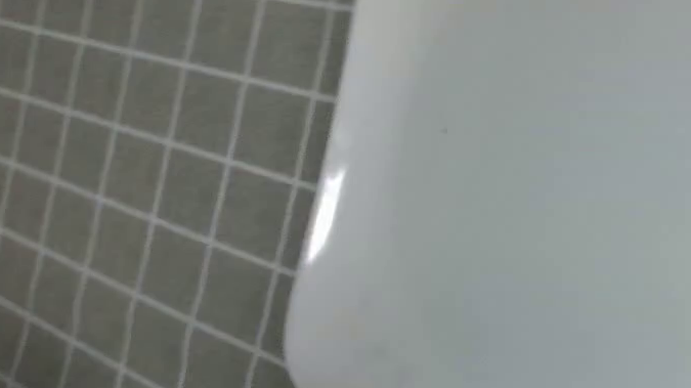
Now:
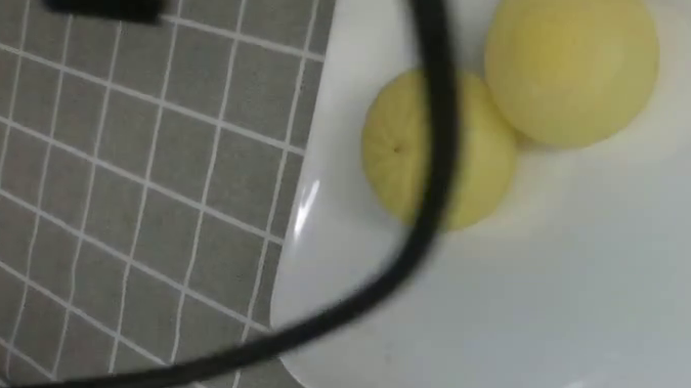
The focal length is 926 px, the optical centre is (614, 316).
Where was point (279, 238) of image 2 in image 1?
[291, 269]
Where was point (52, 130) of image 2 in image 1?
[57, 170]
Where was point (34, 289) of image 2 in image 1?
[35, 324]
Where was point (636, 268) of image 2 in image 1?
[643, 291]
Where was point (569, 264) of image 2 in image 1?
[578, 289]
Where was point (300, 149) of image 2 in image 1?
[310, 184]
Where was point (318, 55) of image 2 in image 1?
[328, 94]
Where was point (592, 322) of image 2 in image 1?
[601, 344]
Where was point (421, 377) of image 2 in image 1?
out of view
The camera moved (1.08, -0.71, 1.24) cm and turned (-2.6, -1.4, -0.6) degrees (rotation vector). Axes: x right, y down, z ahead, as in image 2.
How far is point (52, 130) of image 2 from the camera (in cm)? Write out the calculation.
In image 1: (57, 170)
Lens distortion: small
Without the rotation = (57, 170) rotated by (2.6, 1.4, 0.6) degrees = (85, 123)
Parallax in x = 85 - 52 = 33 px
Pixels from centre = 85 - 614 = -529 px
Depth = (focal length * move right - pixels from centre * move ahead) / parallax = (926 * 1.08 - (-529) * 1.24) / 33 = (1000.08 - (-655.96)) / 33 = 1656.04 / 33 = 50.2 cm
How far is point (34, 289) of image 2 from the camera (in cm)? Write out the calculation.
In image 1: (35, 324)
Lens distortion: small
Without the rotation = (35, 324) rotated by (2.6, 1.4, 0.6) degrees = (66, 276)
Parallax in x = 66 - 34 = 32 px
Pixels from centre = 66 - 614 = -548 px
Depth = (focal length * move right - pixels from centre * move ahead) / parallax = (926 * 1.08 - (-548) * 1.24) / 32 = (1000.08 - (-679.52)) / 32 = 1679.6 / 32 = 52.5 cm
